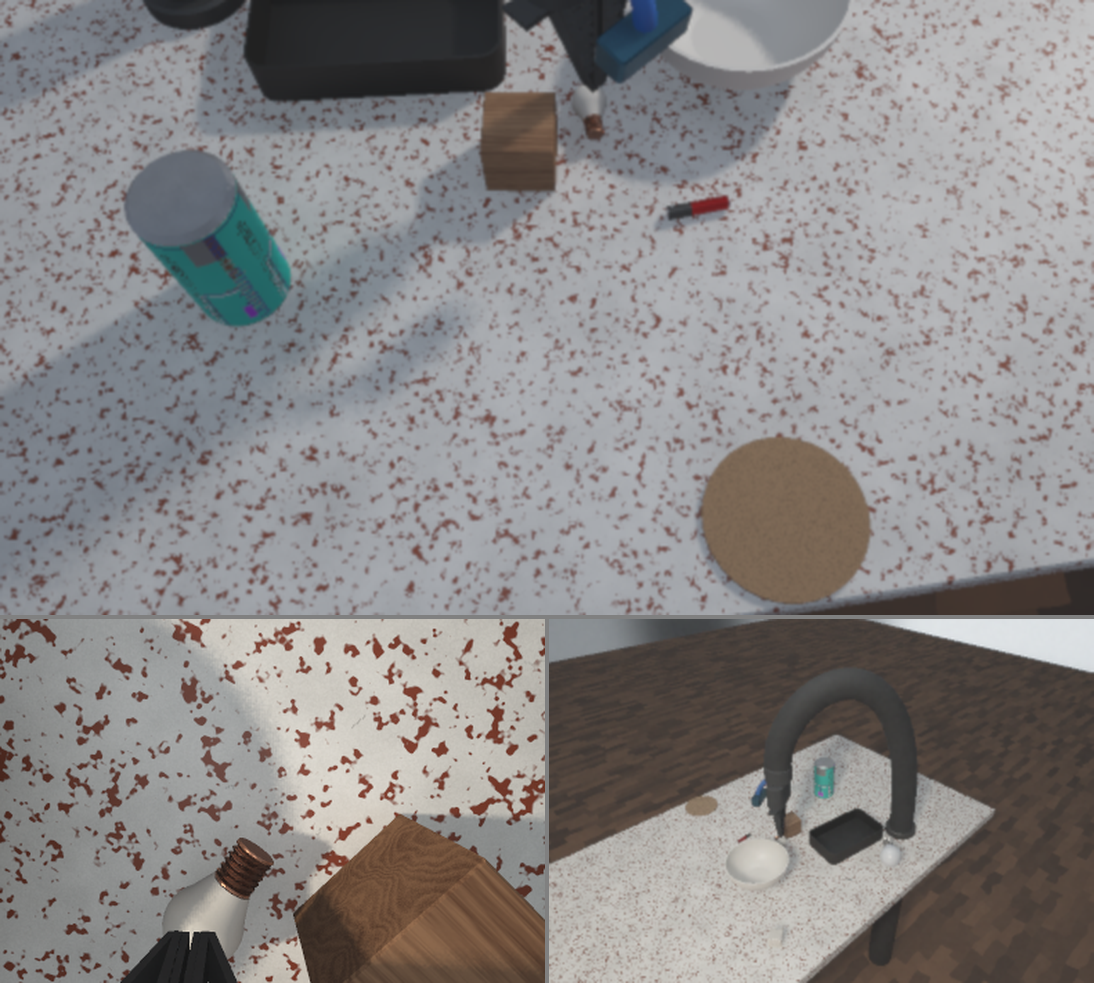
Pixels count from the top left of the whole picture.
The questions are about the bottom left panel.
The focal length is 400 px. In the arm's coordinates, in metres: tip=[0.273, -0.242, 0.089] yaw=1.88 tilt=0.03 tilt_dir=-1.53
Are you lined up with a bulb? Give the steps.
Bulb: at (220, 897)
Going straight down, the gripper lands at: (197, 928)
Offset right in the picture ≈ 0.006 m
Offset up in the picture ≈ 0.009 m
Picture right, in the arm's axes = (cos(yaw), sin(yaw)) = (cos(1.88), sin(1.88)) = (-0.304, 0.953)
Picture up, in the arm's axes = (-sin(yaw), cos(yaw)) = (-0.953, -0.304)
Move = offset right · picture right + offset up · picture up = 0.006 · (-0.304, 0.953) + 0.009 · (-0.953, -0.304) = (-0.010, 0.003) m
New position = tip + move = (0.273, -0.242) + (-0.010, 0.003) = (0.263, -0.239) m
Length of the move = √((-0.010)² + 0.003²) = 0.010 m
Lined up (within 0.02 m)? 0.010 < 0.02, so yes
